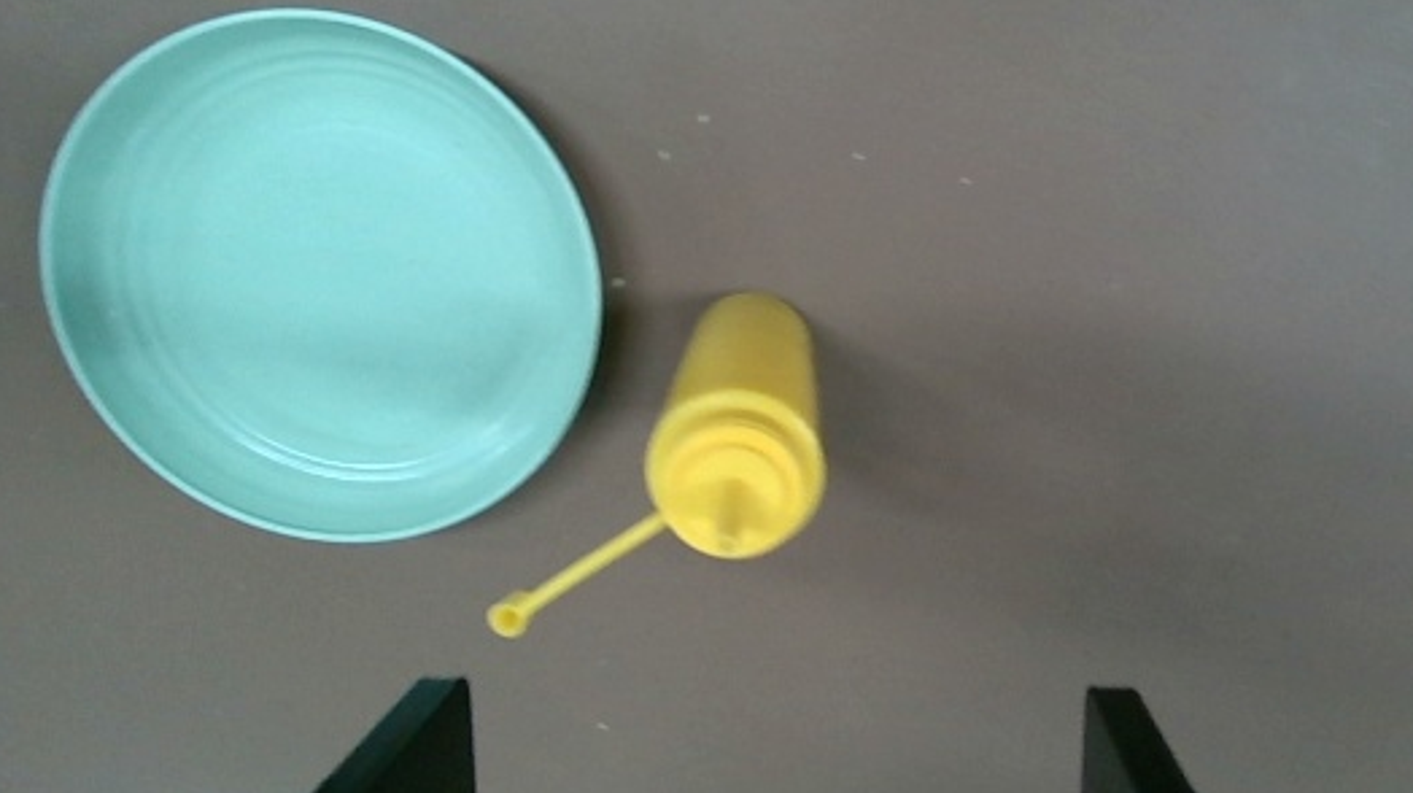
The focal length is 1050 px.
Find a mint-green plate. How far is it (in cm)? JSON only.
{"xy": [319, 262], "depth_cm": 39.6}
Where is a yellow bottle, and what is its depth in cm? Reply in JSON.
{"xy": [732, 451], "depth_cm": 27.3}
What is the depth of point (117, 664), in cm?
43.8
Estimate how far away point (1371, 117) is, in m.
0.405
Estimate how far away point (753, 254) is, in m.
0.408
